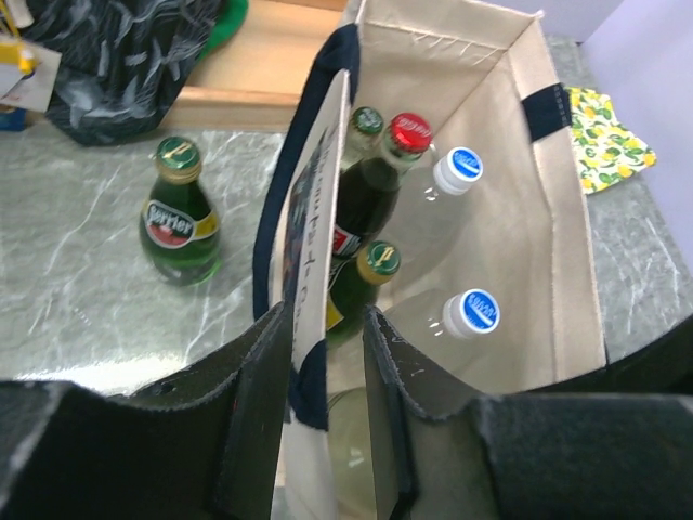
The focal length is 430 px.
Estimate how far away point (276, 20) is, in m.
0.582
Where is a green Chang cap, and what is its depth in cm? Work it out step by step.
Location: (379, 259)
Opposite edges: (363, 277), (393, 247)
Size in pixels = sqrt((393 - 363)^2 + (277 - 247)^2) = 42 px
Real size: about 2.9 cm
Depth = focal length * real size / size in pixels = 430 * 2.9 / 42 = 29.7 cm
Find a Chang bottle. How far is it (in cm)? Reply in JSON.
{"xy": [364, 129], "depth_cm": 34.8}
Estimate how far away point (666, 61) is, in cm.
71.7
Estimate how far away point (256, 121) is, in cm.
49.6
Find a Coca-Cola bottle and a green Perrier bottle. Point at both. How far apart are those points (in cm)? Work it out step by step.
Coca-Cola bottle: pixel (369, 186), depth: about 29.6 cm
Green Perrier bottle: pixel (179, 222), depth: about 31.1 cm
Offset in the image plane: about 14.1 cm
Depth offset = 31.1 - 29.6 = 1.5 cm
Straight-line distance = sqrt(offset in the image plane^2 + depth offset^2) = sqrt(14.1^2 + 1.5^2) = 14.2 cm
